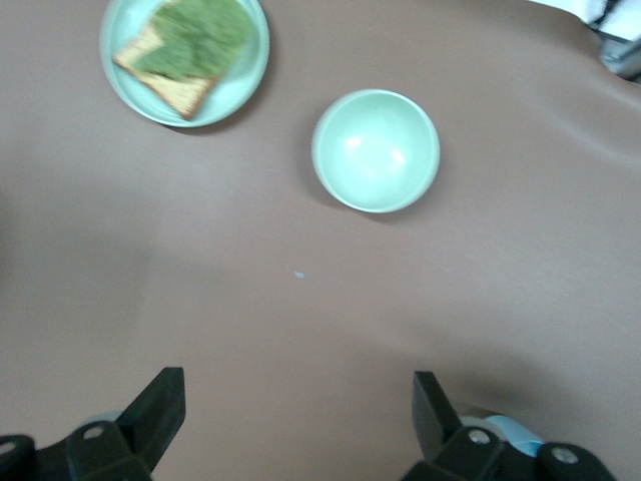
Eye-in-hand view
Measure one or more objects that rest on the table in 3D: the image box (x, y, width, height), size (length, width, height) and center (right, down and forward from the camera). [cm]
light green bowl: [311, 89, 129, 123], [13.8, 13.1, 5.1], [6.3, -10.1, 45.6] cm

